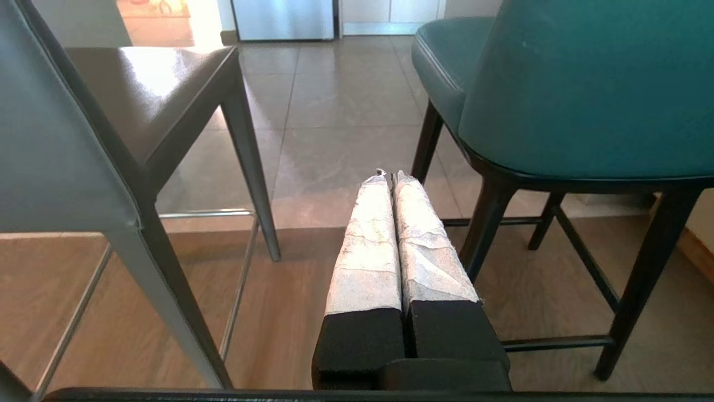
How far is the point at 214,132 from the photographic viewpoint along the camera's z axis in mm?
1490

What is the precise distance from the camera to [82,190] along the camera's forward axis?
30.8 centimetres

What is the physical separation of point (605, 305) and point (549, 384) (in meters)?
0.285

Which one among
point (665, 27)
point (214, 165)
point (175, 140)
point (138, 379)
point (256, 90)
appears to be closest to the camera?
point (665, 27)

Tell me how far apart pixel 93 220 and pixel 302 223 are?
30.74 inches

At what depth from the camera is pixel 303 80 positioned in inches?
74.07

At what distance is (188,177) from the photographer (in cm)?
126.3

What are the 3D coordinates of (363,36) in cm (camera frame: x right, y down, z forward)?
(3.7, -113.2, 242.1)

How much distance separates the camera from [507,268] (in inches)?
38.57

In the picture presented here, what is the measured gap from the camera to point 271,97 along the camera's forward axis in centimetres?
173.4

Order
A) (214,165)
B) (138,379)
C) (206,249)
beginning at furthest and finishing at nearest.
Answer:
(214,165) → (206,249) → (138,379)

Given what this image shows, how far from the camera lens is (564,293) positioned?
92.0 cm

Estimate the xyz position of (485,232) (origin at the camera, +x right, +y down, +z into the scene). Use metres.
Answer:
(0.175, 0.038, 0.500)

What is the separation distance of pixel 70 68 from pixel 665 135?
20.01 inches

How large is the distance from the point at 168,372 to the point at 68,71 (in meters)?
0.707

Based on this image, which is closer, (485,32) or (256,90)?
(485,32)

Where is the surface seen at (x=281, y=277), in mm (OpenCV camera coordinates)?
(-204, 191, 959)

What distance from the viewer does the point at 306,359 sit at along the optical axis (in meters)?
0.797

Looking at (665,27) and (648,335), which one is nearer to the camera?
(665,27)

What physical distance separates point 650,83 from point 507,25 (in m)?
0.125

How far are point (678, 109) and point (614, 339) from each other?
55.0 cm

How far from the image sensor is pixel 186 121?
439mm

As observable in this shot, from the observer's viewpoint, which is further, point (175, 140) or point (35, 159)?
point (175, 140)
